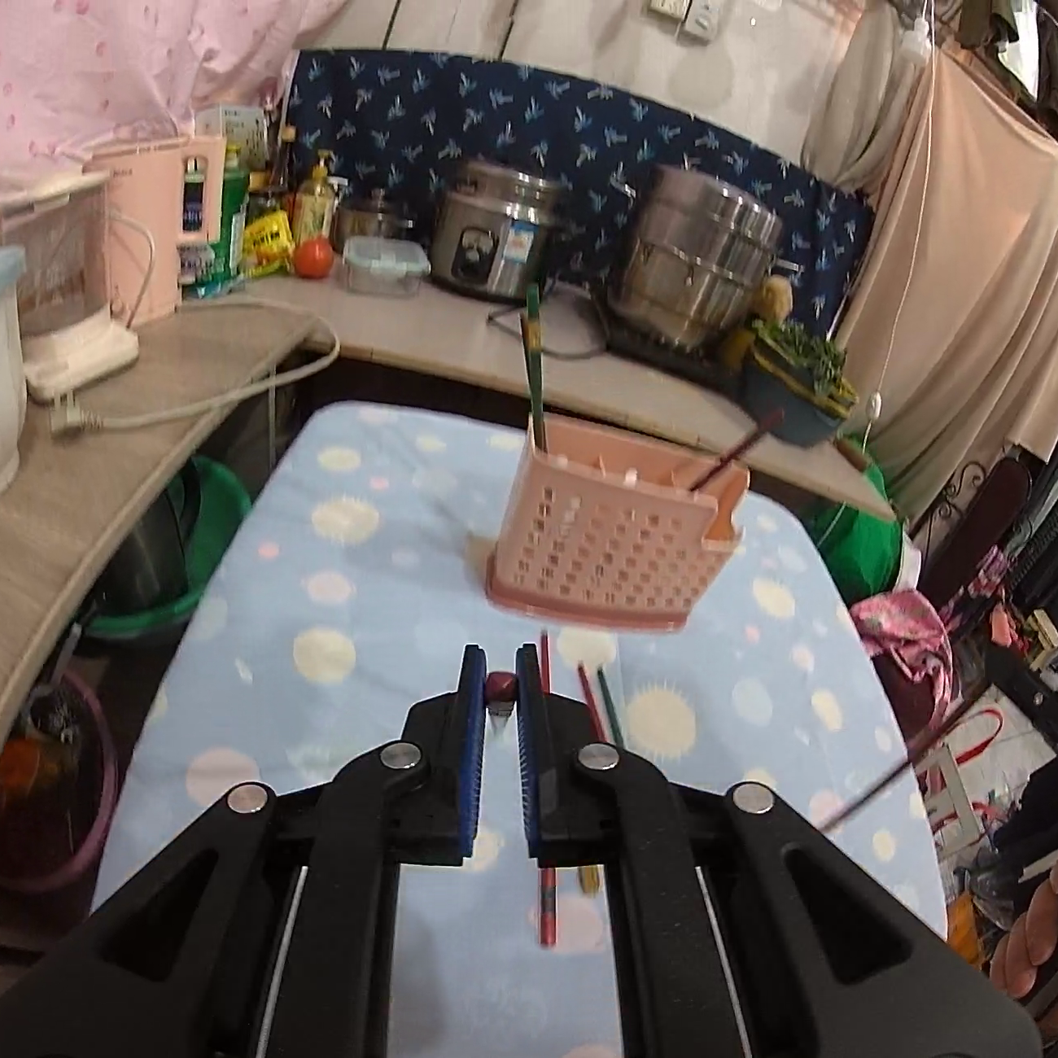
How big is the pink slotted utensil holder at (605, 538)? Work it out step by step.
Actual size ~ 15.8 cm
Opposite edges: (594, 624), (647, 438)
Apparent size = sqrt((647 - 594)**2 + (624 - 438)**2) = 193 px
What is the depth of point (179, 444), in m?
0.35
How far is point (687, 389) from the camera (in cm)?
82.0
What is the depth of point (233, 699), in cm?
28.4
